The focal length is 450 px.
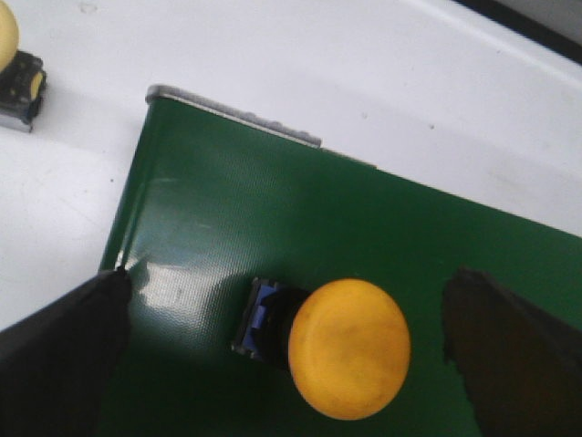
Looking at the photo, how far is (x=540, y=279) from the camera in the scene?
0.818ft

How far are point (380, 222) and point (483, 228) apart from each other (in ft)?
0.201

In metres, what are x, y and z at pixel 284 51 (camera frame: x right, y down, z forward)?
(-0.005, -0.110, 0.291)

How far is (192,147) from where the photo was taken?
0.193 m

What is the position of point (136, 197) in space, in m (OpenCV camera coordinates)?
(-0.064, -0.009, 0.185)

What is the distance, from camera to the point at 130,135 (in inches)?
9.95

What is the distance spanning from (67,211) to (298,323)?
163 millimetres

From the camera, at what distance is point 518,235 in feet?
0.811

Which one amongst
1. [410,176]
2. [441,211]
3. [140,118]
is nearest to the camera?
[441,211]

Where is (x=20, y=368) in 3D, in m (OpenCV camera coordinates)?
(-0.039, 0.021, 0.066)

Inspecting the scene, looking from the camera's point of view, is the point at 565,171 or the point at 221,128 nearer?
the point at 221,128

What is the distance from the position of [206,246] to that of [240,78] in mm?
133

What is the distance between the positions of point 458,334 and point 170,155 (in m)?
0.136

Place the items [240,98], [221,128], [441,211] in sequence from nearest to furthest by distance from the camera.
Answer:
[221,128], [441,211], [240,98]

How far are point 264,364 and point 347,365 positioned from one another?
0.072 meters

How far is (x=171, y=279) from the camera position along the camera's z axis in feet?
0.608

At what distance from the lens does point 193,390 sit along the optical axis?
183 millimetres

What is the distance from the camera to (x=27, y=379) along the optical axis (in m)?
0.068

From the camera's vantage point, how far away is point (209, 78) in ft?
0.892

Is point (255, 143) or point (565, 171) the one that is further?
point (565, 171)

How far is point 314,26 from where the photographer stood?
0.300 metres

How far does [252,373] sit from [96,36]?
0.202m

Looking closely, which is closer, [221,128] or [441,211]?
[221,128]
